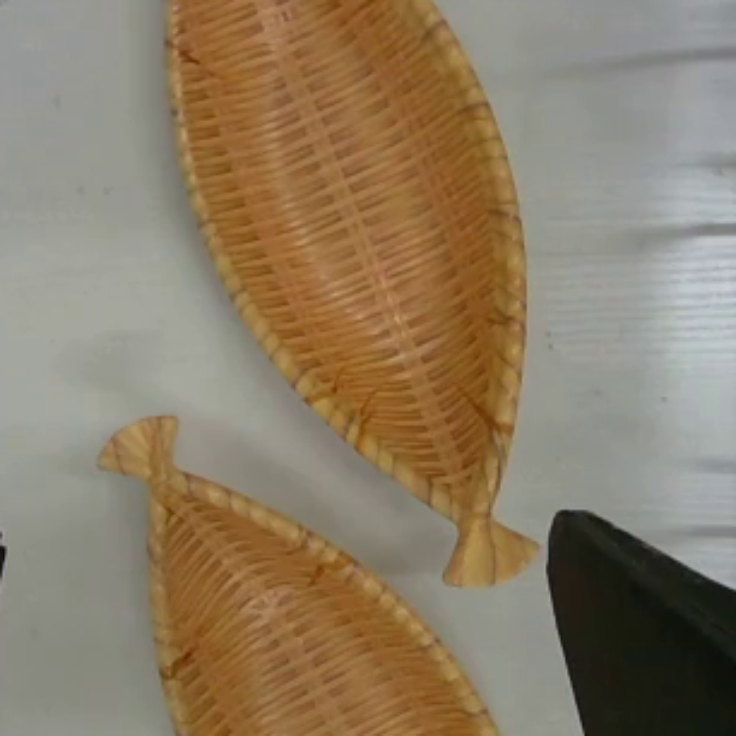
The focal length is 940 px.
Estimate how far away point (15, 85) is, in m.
0.370
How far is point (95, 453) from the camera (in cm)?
37.1
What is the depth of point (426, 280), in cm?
34.0
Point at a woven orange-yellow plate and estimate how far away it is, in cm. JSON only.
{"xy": [345, 162], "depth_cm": 34.4}
